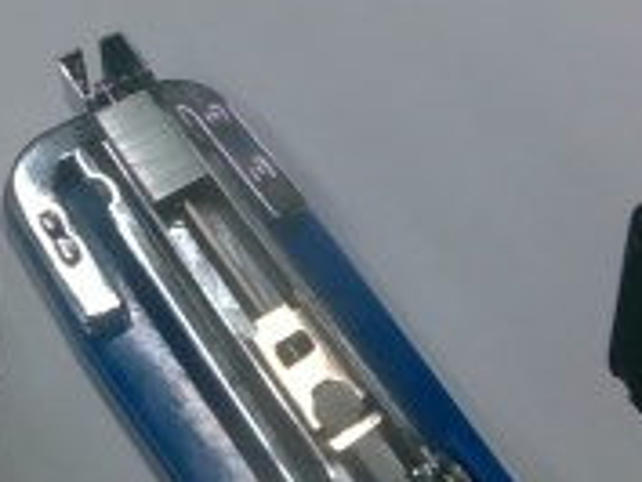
Would you say the stapler located at (190, 288) is behind pixel (578, 230), depth-wise, from the camera's view? (yes/no)
Answer: no
What's the depth of pixel (284, 193) in this frame? In centimetres, please. Number only.
Answer: 16.8
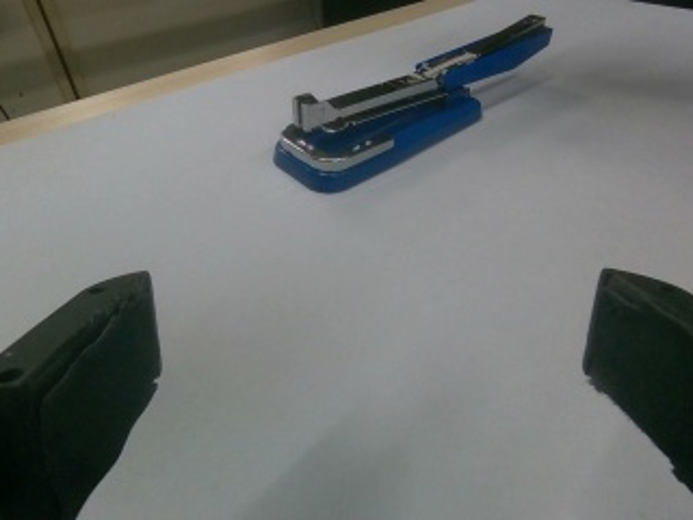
Would you say pixel (568, 406) is behind the stapler located at (384, 120), depth-wise, from the camera's view? (yes/no)
Answer: no
What's the depth of pixel (102, 269) in this frame? In centimetres, please. Number only.
Answer: 20.5
